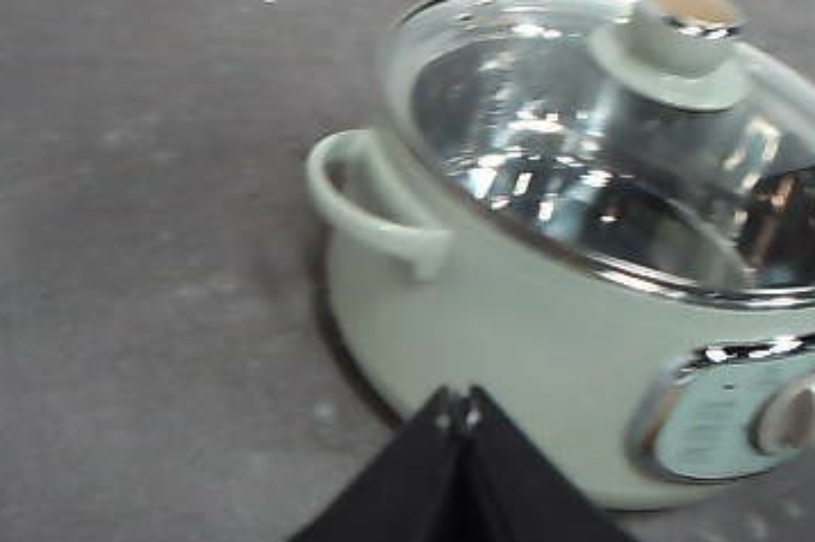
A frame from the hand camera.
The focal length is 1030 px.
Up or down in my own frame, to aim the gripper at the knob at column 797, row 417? The gripper should go down.
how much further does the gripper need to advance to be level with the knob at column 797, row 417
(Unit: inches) 9 in or so.
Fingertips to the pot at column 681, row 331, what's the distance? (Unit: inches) Estimated at 10 in.
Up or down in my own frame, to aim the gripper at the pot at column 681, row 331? You'd move down.
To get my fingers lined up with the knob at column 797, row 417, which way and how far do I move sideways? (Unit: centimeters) Around 13 cm right.
